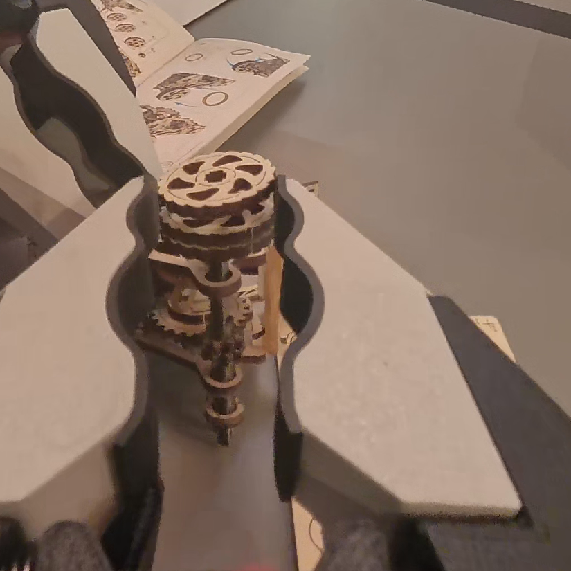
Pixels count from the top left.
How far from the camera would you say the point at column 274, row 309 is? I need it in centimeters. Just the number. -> 17.8
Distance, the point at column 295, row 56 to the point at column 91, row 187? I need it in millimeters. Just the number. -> 200
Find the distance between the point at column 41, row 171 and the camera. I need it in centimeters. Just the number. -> 15.6
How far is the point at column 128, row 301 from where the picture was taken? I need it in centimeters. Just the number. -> 9.7
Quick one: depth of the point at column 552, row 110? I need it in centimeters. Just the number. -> 36.2
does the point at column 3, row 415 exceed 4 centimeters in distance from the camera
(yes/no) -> yes
